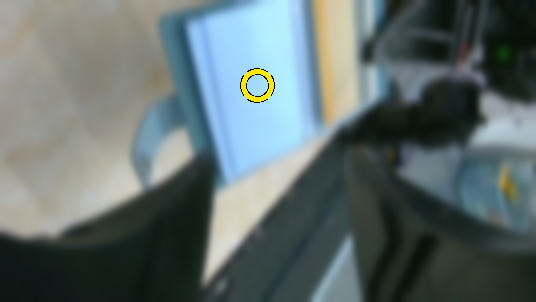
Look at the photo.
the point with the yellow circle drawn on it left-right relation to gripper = left
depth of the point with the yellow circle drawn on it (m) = 0.217
